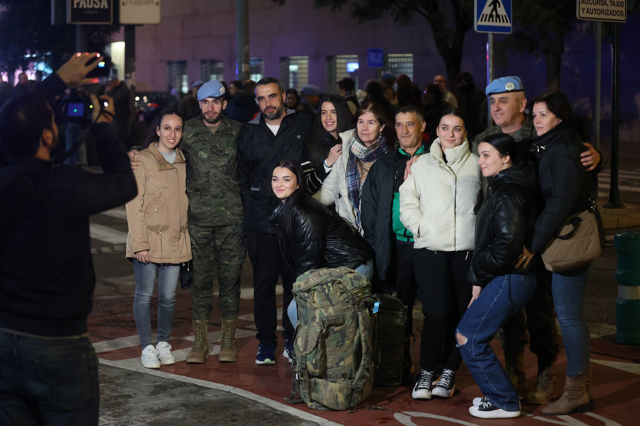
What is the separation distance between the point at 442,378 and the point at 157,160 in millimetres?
2707

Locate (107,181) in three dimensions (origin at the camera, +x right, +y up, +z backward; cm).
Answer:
(-86, 13, -348)

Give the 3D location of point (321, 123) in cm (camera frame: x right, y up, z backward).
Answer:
(1, 73, -700)

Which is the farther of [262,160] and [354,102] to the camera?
[354,102]

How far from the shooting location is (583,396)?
543 centimetres

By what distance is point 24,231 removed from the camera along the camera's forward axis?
10.9ft

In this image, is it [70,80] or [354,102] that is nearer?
[70,80]

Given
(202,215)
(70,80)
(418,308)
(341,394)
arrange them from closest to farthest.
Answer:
1. (70,80)
2. (341,394)
3. (202,215)
4. (418,308)

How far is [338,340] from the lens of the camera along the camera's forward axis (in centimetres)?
558

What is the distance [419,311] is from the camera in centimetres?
845

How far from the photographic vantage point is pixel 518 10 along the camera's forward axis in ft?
79.6

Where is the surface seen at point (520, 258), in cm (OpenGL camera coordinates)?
(121, -27, -519)

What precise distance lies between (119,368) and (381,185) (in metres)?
2.40

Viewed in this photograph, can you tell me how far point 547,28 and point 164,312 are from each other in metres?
20.8

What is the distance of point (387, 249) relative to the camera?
20.1 feet

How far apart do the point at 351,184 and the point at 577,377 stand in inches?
86.1

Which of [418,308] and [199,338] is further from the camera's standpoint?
[418,308]

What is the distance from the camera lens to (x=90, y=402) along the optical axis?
341 cm

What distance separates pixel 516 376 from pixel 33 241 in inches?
142

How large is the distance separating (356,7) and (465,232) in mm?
25634

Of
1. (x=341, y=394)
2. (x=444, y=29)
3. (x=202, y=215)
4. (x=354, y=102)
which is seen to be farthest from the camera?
(x=444, y=29)

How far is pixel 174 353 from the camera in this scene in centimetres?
700

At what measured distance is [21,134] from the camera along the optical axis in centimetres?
337
